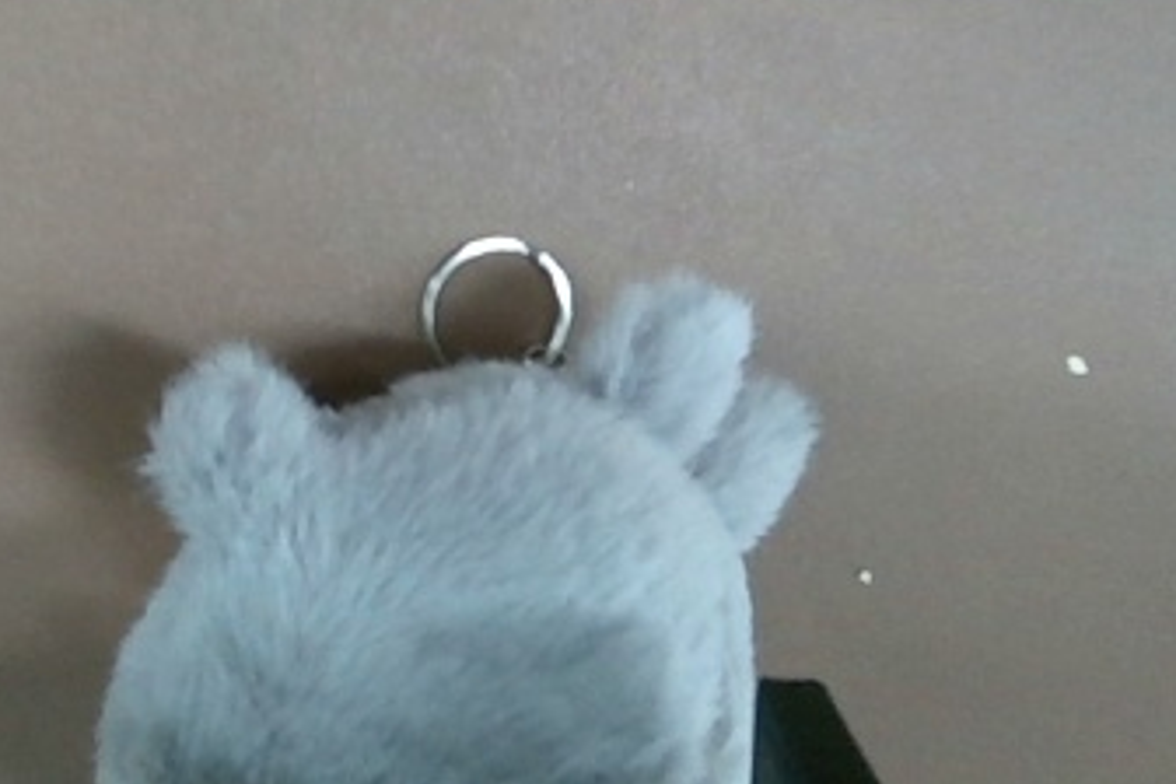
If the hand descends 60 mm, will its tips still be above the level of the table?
no
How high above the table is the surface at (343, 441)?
approx. 41 mm
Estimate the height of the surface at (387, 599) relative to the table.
approx. 51 mm
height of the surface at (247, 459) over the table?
approx. 41 mm
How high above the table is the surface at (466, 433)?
approx. 46 mm
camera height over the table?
approx. 191 mm
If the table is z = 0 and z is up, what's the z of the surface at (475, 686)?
approx. 56 mm
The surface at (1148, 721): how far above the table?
approx. 0 mm
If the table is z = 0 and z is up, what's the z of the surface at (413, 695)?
approx. 54 mm
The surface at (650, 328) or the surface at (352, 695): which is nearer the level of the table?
the surface at (650, 328)
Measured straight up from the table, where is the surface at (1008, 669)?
approx. 0 mm
